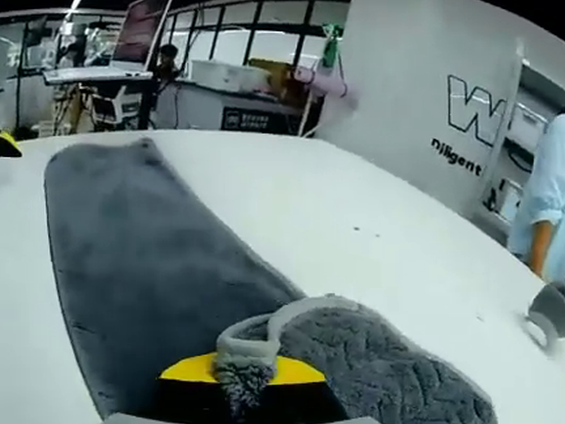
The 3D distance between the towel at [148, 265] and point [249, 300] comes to 8 centimetres.
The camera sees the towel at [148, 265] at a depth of 19 centimetres.
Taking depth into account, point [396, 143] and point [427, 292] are 230 centimetres apart.
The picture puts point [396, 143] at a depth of 232 centimetres.
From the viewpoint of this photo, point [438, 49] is 187 centimetres away.
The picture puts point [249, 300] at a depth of 19 centimetres.
